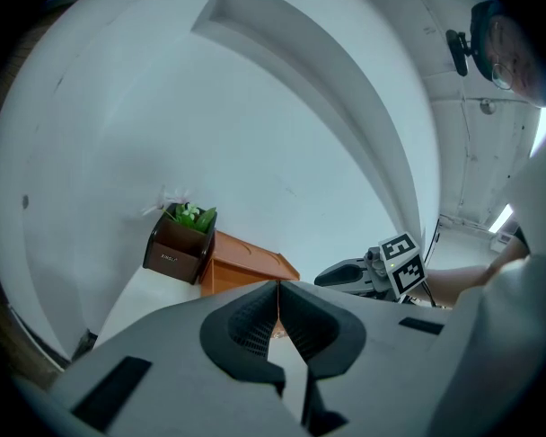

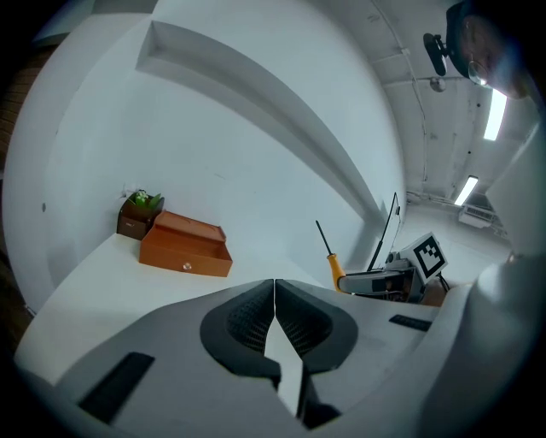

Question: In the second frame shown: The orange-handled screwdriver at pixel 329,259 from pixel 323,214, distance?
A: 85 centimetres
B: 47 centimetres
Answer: A

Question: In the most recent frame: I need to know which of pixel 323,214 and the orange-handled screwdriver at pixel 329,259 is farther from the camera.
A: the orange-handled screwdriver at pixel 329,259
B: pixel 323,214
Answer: B

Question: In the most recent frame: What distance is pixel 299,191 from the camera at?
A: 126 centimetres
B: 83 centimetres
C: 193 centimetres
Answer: B

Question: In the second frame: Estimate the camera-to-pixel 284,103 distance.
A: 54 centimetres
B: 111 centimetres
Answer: A

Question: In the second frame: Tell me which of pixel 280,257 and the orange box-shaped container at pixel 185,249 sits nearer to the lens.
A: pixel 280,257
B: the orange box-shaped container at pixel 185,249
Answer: B

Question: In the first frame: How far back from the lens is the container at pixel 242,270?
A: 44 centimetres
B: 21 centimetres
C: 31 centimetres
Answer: C

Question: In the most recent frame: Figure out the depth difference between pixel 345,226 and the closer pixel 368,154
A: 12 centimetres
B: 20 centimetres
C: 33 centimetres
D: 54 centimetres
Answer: C

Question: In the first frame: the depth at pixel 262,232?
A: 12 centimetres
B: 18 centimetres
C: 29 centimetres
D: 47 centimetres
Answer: D

